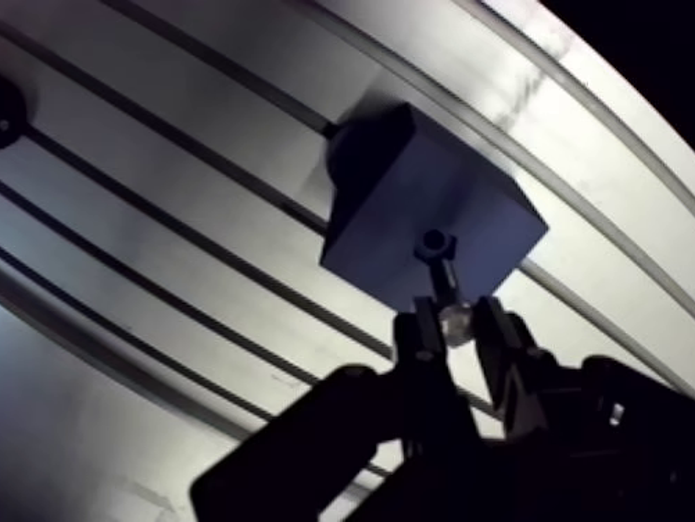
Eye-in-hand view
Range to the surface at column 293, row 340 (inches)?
13.6 inches

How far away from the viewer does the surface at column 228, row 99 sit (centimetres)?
27.7 centimetres

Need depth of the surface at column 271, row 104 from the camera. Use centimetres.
27.7 centimetres

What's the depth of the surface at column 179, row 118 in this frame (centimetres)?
28.2 centimetres

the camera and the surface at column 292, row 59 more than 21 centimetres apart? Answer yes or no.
Yes

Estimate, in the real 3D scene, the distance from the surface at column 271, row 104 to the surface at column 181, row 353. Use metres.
0.184 metres

